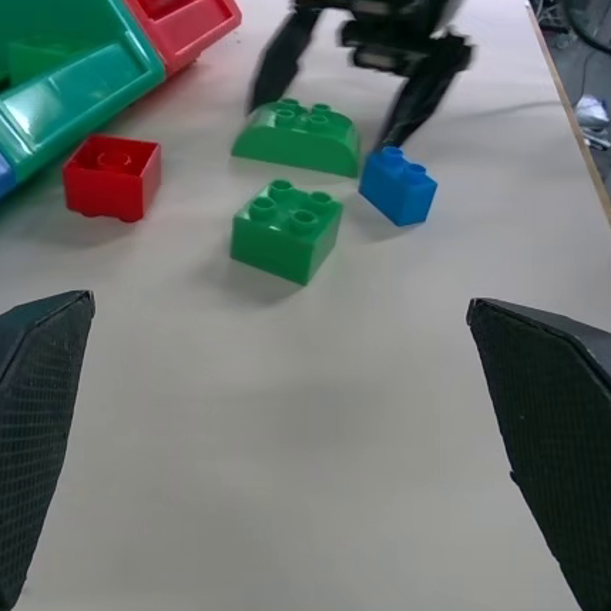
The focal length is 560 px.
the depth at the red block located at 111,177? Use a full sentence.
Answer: The distance from the camera to the red block located at 111,177 is 8.5 inches.
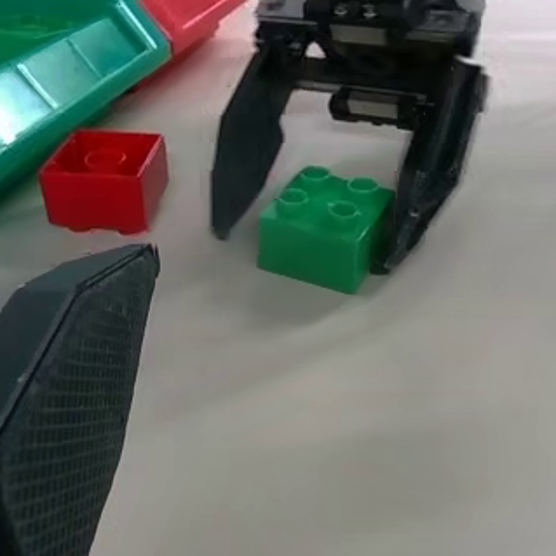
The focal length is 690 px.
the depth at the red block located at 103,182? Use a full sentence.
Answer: The distance from the camera to the red block located at 103,182 is 8.4 inches.
